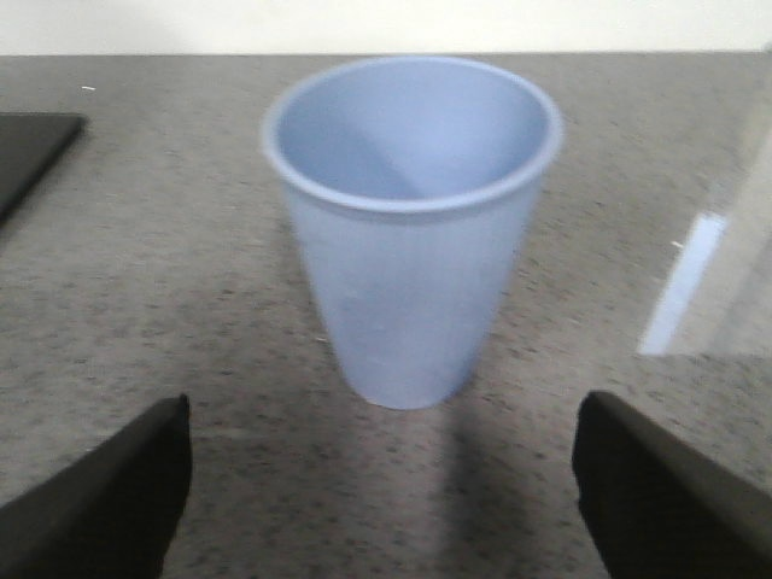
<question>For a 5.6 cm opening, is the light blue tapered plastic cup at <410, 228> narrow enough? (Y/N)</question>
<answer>N</answer>
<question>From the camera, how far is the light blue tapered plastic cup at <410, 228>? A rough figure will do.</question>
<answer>I'd say 14 cm.</answer>
